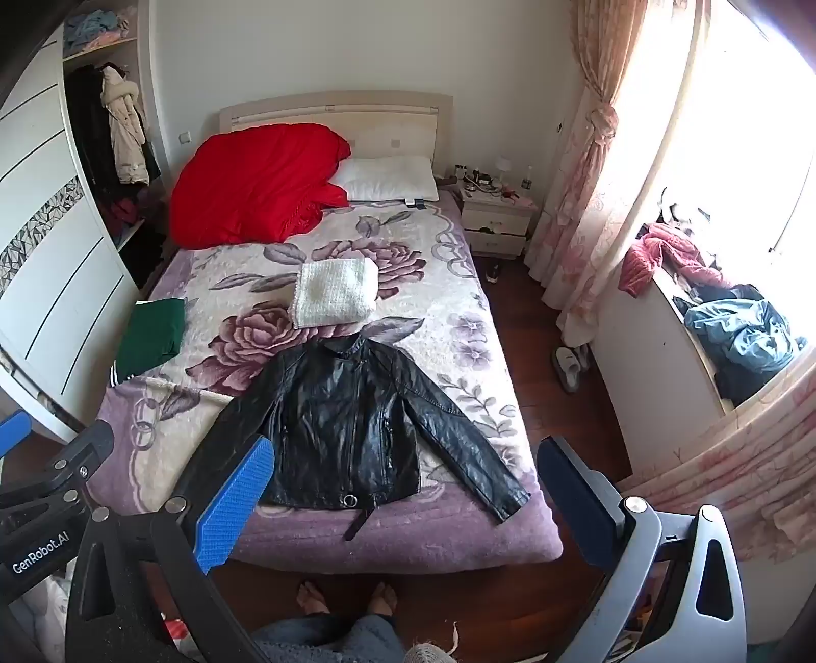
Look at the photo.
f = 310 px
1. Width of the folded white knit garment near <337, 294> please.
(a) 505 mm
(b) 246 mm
b
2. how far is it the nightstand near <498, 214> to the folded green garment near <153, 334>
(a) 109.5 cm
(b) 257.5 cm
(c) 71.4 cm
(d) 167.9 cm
d
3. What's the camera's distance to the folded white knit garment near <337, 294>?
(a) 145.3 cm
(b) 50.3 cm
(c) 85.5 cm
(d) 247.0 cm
c
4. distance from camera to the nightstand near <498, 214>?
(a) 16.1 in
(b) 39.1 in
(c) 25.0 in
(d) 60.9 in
d
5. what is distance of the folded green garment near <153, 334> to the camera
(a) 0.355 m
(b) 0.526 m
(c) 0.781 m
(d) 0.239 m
c
